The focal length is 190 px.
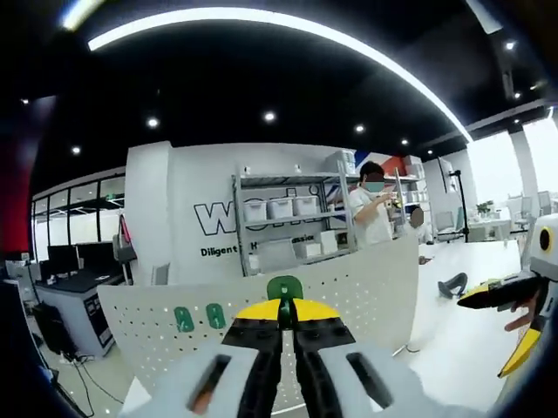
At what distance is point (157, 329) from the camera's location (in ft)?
0.638

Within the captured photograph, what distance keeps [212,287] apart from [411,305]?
505mm

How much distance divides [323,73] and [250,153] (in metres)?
1.672

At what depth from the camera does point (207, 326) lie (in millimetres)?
224

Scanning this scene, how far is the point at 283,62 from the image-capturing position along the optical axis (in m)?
1.725

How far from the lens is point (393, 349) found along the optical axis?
35.2 cm

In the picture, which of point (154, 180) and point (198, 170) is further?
point (198, 170)

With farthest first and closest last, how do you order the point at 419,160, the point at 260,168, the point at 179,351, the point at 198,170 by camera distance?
1. the point at 419,160
2. the point at 260,168
3. the point at 198,170
4. the point at 179,351

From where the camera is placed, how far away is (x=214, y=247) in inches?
97.62

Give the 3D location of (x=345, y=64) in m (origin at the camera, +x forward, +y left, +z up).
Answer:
(1.731, -0.818, 1.973)

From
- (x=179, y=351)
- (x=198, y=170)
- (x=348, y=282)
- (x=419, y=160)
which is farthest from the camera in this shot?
(x=419, y=160)

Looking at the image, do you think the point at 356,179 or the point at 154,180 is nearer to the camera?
the point at 154,180

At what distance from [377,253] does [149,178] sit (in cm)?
269.1

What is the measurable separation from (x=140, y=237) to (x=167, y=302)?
242.5 centimetres

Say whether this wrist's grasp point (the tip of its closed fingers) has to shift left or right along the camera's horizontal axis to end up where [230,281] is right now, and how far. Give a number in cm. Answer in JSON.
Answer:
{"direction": "left", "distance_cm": 7.3}

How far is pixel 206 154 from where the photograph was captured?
2.582 metres

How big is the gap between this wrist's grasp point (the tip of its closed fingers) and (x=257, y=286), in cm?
14.8

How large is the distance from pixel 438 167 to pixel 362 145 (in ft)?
9.264

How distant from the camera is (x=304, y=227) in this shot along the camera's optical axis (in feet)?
9.614

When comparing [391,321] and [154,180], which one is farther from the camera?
[154,180]

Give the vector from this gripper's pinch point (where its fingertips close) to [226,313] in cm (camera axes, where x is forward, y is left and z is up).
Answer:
(11.2, 8.3, -9.7)

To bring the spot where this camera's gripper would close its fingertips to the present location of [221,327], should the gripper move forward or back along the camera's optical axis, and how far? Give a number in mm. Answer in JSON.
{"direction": "forward", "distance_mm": 106}

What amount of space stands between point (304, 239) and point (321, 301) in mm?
2648

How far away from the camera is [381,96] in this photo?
225.8 cm

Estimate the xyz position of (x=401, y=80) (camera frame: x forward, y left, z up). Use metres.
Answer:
(1.851, -1.831, 2.068)

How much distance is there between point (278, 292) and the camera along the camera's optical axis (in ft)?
0.405

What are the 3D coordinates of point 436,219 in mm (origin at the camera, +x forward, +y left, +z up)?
(2942, -3264, -118)
